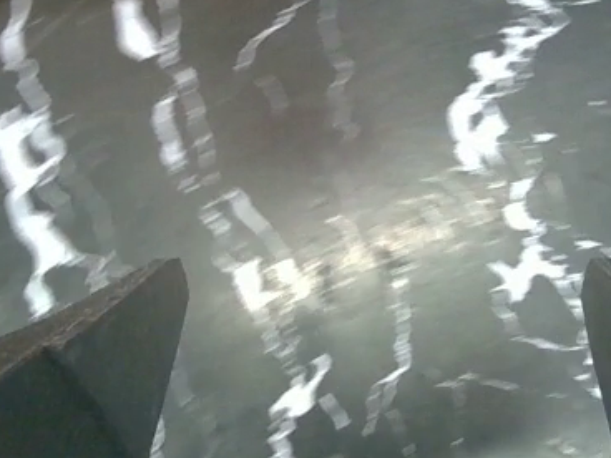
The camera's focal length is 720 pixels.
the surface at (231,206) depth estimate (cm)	24.6
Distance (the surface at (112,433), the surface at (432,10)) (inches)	7.2
